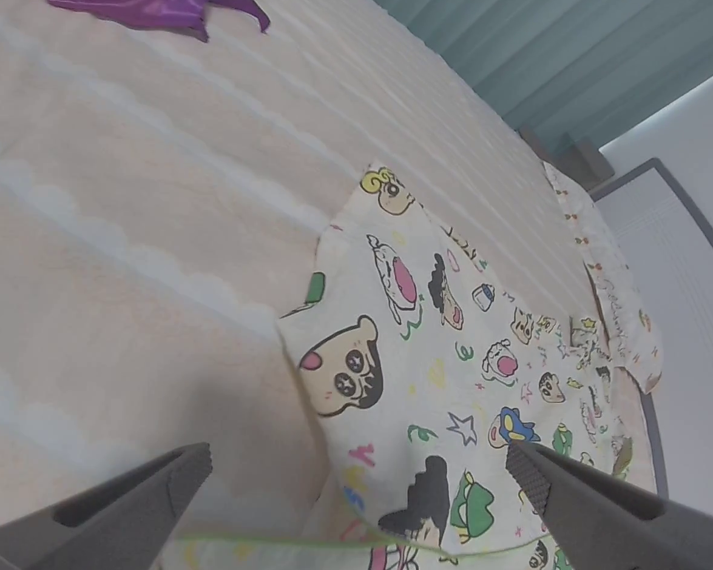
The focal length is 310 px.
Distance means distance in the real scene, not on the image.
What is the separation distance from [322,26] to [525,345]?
0.497m

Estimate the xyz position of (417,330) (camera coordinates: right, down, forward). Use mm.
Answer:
(36, 27, 183)

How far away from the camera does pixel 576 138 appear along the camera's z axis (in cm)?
134.5

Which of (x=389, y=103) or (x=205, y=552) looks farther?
(x=389, y=103)

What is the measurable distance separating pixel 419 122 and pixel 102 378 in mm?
440

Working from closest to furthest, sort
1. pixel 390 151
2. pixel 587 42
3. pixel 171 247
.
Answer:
pixel 171 247 → pixel 390 151 → pixel 587 42

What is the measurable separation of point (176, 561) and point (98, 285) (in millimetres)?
110

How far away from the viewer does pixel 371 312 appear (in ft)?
0.513

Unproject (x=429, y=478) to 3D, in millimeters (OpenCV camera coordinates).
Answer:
(35, 91, 130)

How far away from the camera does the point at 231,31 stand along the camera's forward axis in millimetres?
241

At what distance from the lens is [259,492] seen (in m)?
0.107

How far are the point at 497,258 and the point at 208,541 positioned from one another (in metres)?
0.363

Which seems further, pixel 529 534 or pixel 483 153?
pixel 483 153

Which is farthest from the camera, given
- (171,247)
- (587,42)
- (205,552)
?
(587,42)

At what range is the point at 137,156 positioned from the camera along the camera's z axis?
0.138 m

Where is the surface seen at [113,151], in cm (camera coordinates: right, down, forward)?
(-12.6, -7.0, 13.0)

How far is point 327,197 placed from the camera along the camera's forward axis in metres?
0.210

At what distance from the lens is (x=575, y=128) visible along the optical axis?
130.3 cm

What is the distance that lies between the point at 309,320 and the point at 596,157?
1.715 meters

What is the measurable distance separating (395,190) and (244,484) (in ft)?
0.686

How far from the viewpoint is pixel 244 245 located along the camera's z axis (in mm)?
156

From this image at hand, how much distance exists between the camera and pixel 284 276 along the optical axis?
0.531 ft
